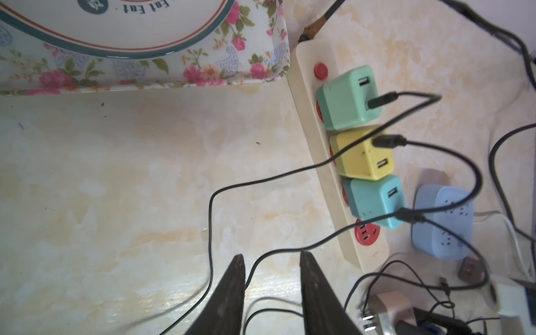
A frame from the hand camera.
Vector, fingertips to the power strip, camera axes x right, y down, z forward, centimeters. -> (4.5, -15.6, 9.7)
